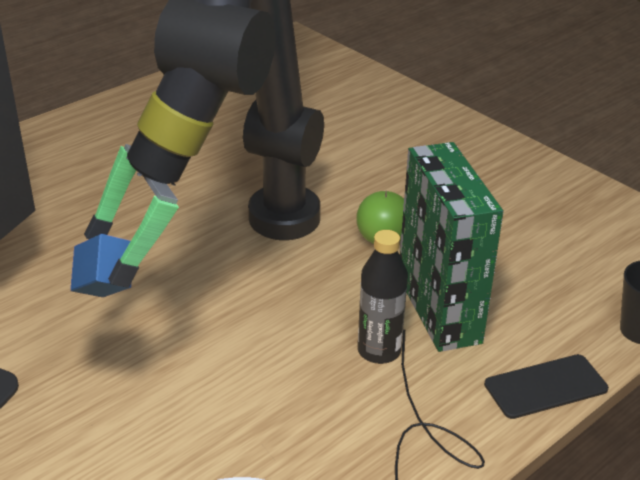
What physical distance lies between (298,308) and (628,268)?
437 millimetres

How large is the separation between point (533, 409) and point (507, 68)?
2929mm

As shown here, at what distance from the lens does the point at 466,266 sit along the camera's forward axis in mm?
1222

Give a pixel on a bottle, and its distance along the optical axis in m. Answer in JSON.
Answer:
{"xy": [382, 301], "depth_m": 1.218}

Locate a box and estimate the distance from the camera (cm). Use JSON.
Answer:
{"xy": [449, 244], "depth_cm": 119.8}

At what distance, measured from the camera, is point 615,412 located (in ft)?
8.18

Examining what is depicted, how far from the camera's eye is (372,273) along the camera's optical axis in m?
1.21

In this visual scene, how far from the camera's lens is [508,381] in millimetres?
1247

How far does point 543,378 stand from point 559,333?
10.1 cm

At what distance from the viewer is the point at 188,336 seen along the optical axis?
131.6cm

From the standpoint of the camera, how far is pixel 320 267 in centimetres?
143.7

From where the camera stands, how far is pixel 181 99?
0.97 meters

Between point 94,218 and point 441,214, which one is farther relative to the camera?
point 441,214

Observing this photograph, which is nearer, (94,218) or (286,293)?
(94,218)

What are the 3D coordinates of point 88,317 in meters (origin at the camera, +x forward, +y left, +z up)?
(1.343, 0.309, -0.104)

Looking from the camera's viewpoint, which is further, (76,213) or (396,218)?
(76,213)

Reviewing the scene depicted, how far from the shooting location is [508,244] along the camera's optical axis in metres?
1.49

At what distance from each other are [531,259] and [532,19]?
3.10 m

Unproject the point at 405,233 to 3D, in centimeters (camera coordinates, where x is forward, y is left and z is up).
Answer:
(135.7, -11.5, 0.9)
